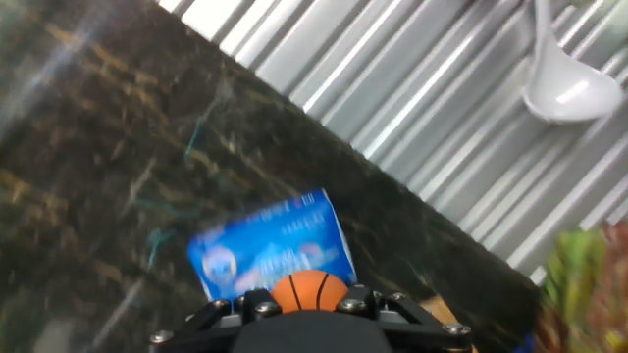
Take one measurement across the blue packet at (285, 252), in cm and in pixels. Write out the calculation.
Physical size: about 13.7 cm
Endpoints: (200, 280), (343, 234)
Size in the image = sqrt((343 - 200)^2 + (280 - 234)^2) = 150 px
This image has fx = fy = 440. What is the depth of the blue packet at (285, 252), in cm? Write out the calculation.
Depth = focal length * physical size / size in the image = 440 * 13.7 / 150 = 40.2 cm
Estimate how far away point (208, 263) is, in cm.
40.0
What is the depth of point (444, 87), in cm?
44.5
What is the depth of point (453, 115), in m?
0.45
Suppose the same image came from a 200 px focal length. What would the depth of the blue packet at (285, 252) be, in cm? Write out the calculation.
Depth = focal length * physical size / size in the image = 200 * 13.7 / 150 = 18.3 cm
